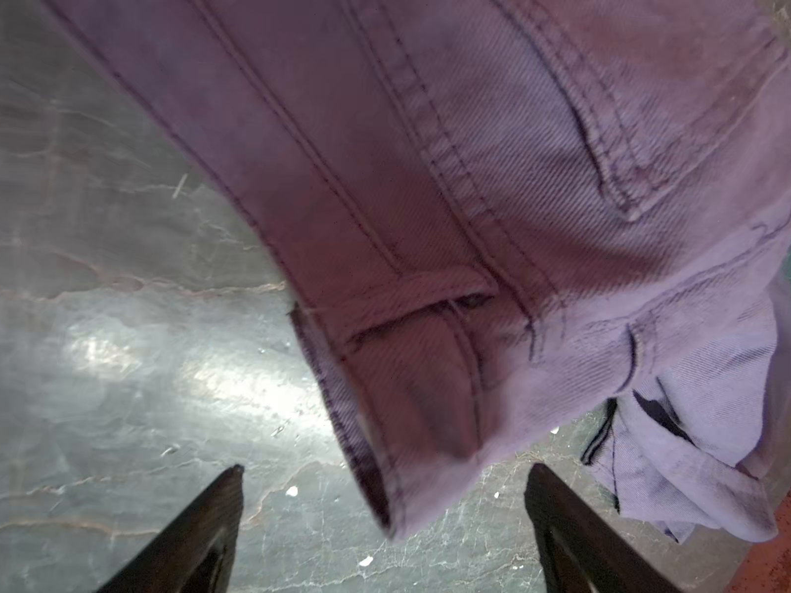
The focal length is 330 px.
1. If we only count the gripper's forward direction, how far is the cloth seen at (525, 186) from the fingertips in centimeters?
4.1 cm
2. which way to nudge the arm for the cloth seen at (525, 186), left or right
Right
